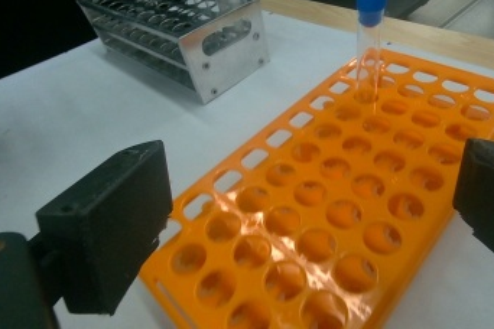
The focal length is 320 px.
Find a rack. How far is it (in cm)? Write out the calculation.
Position in the image: (331, 192)
Edge pixels: (245, 143), (425, 258)
Apparent size = sqrt((425 - 245)**2 + (258 - 143)**2) = 214 px
Real size ~ 12.3 cm
Distance = focal length * real size / apparent size = 320 * 12.3 / 214 = 18.4 cm
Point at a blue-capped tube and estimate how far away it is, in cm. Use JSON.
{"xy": [370, 32], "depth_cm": 17.8}
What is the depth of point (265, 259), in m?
0.15
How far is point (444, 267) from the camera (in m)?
0.18
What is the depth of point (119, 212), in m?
0.07
